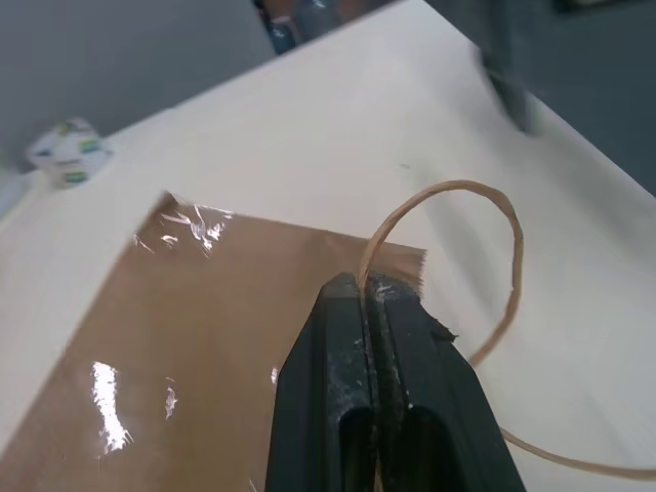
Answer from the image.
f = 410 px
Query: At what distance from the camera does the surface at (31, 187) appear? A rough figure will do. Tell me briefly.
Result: I'd say 609 mm.
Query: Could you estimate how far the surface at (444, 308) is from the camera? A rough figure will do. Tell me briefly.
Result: The depth is 213 mm.
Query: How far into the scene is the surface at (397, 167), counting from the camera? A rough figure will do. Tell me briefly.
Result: About 311 mm from the camera.
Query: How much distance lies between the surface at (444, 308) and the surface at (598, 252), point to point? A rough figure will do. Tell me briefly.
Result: My estimate is 82 mm.
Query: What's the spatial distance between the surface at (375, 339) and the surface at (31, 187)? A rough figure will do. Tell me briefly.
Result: It's about 720 mm.
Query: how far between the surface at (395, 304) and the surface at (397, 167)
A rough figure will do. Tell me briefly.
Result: Just about 250 mm.
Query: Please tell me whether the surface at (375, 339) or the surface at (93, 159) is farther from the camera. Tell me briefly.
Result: The farther one is the surface at (93, 159).
